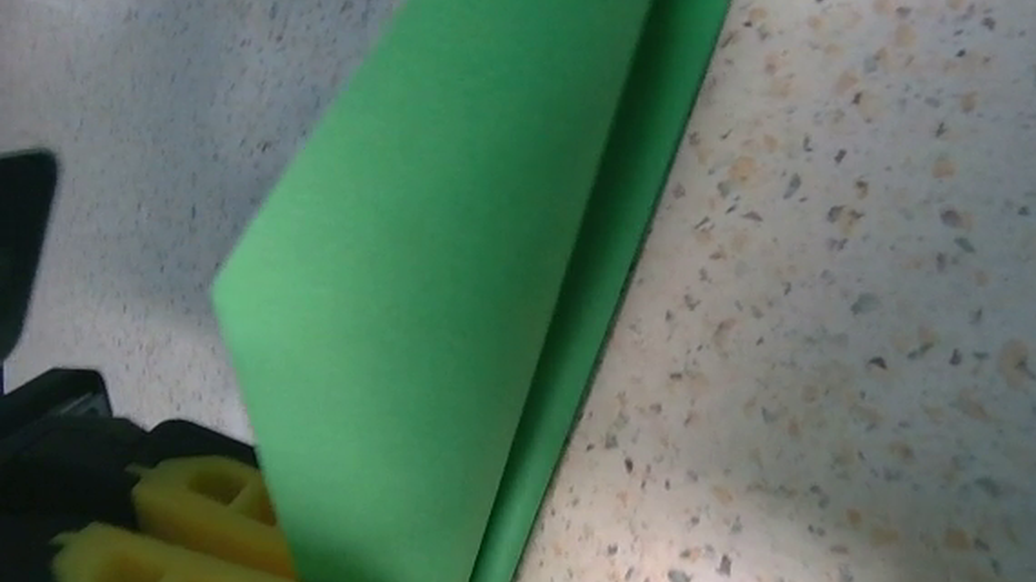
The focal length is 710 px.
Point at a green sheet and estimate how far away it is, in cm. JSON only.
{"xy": [418, 295], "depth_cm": 10.2}
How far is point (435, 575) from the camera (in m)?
0.131
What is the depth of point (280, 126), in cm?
21.1
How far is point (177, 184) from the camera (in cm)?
27.0
